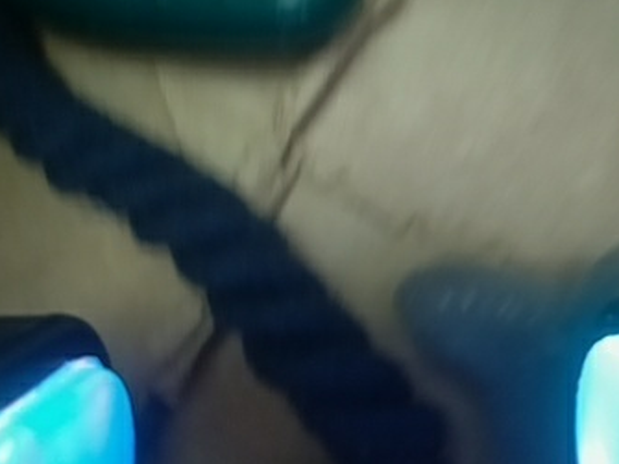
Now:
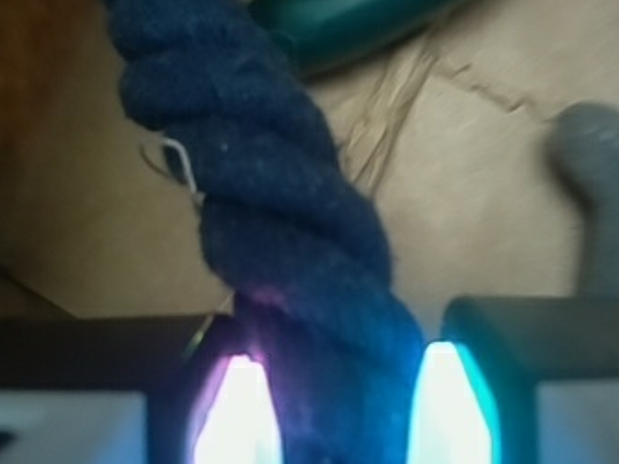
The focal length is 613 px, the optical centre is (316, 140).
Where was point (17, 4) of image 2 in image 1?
out of view
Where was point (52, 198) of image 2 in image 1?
out of view
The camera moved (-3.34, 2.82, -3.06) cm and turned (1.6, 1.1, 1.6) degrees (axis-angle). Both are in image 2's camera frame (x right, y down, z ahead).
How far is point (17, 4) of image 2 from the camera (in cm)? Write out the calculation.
Match in image 1: out of view, so can't triangulate
Estimated depth ≈ 14.8 cm
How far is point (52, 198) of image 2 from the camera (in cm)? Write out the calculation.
Match in image 1: out of view, so can't triangulate
Estimated depth ≈ 15.7 cm
